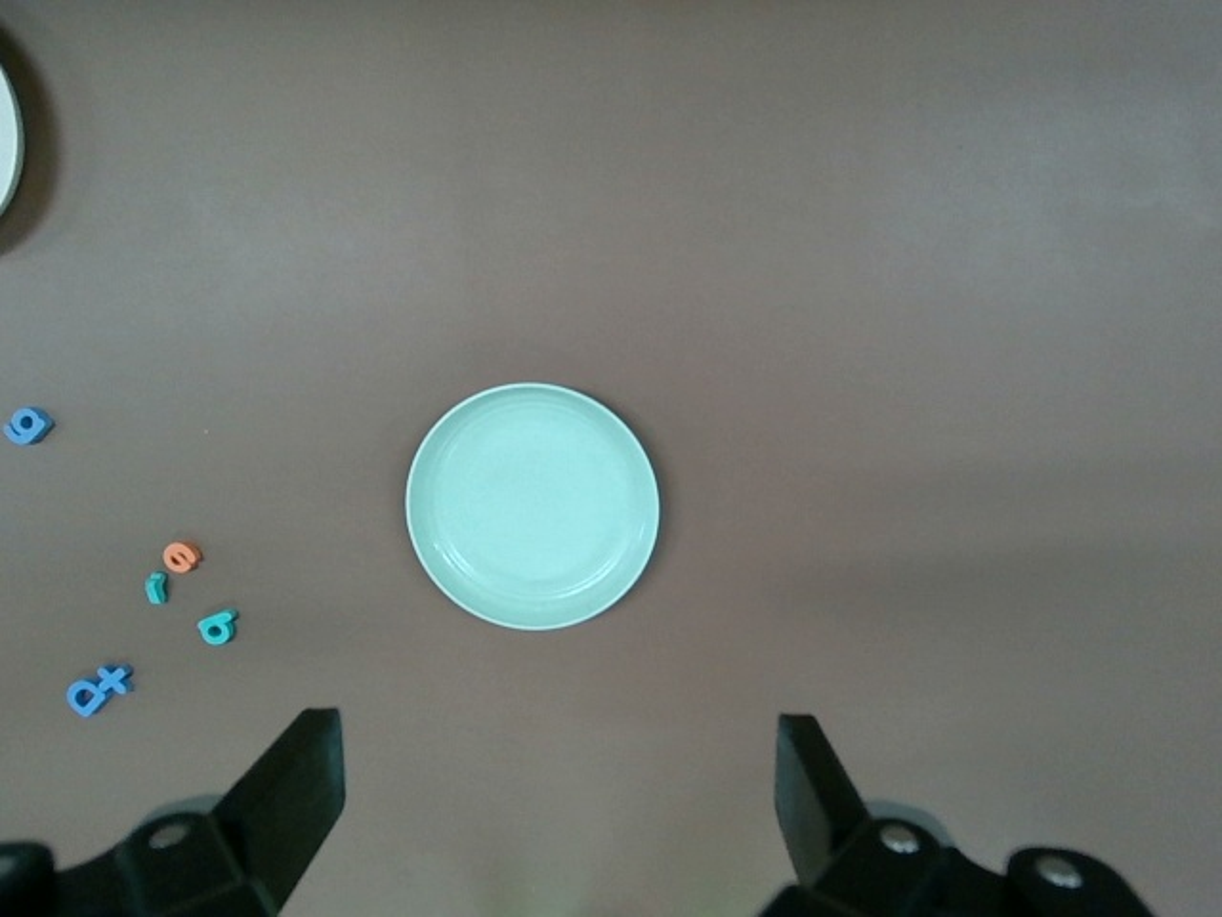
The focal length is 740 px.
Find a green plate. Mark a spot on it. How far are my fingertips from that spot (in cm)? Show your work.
Where the fingertips would meet: at (567, 730), depth ≈ 16.4 cm
Green plate: at (531, 486), depth ≈ 59.6 cm
Ahead = object depth - fingertip depth = 59.6 - 16.4 = 43.2 cm
Right of the fingertips ≈ -5.7 cm
Down from the fingertips ≈ -4.0 cm
Distance = √(ahead² + right² + down²) = √(43.2² + (-5.7)² + (-4.0)²) = 43.8 cm
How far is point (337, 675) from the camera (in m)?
0.638
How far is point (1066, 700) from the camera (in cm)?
62.1
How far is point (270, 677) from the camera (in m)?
0.641
